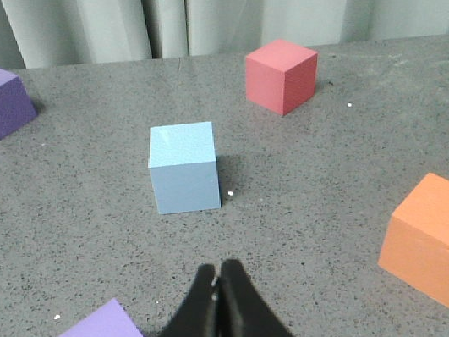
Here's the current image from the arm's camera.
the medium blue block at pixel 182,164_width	5.8 centimetres
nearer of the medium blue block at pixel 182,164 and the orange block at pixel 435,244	the orange block
